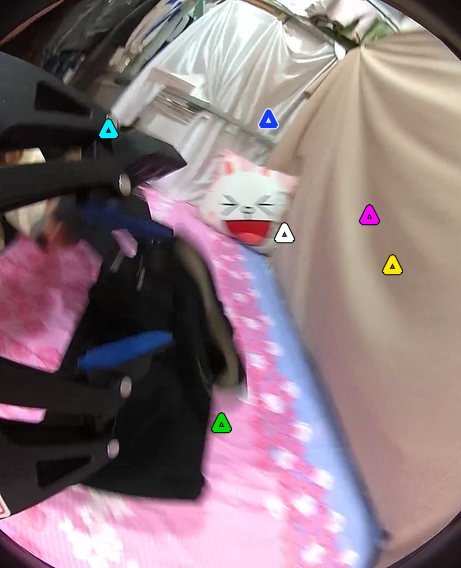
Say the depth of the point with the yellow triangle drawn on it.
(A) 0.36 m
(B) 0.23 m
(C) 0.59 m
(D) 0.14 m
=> (B)
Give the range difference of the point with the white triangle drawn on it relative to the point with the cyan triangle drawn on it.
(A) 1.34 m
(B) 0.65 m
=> (B)
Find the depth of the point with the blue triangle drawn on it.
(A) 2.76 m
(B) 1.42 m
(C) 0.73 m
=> (C)
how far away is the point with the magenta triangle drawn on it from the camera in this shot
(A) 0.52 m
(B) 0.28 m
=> (B)
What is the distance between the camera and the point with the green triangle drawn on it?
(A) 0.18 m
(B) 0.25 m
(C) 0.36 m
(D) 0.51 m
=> (B)
